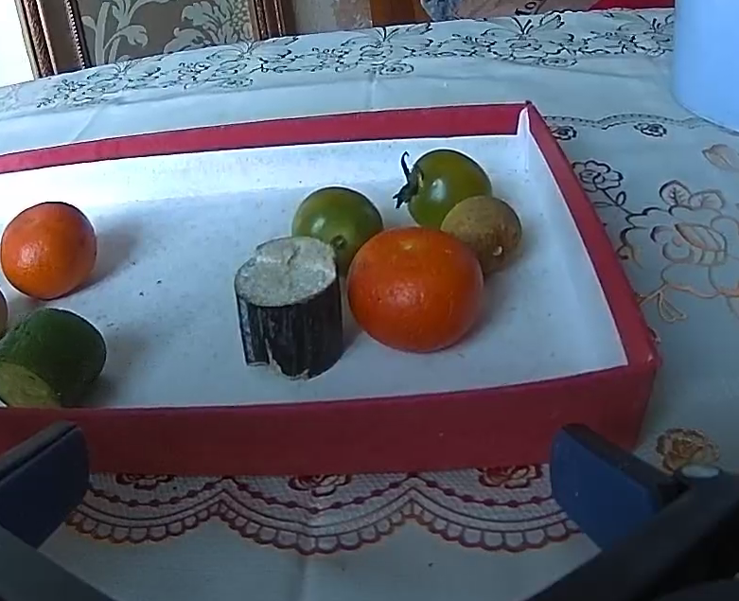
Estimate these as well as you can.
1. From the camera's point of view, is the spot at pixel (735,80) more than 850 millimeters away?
no
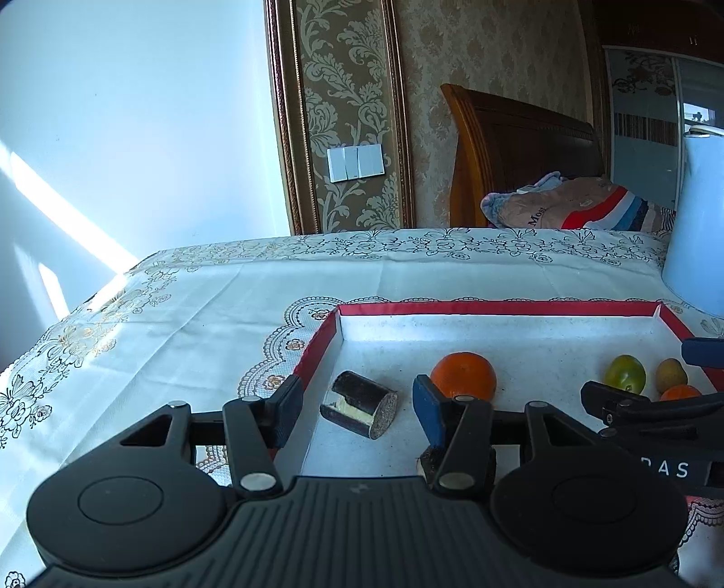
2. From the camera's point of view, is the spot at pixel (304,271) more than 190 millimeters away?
yes
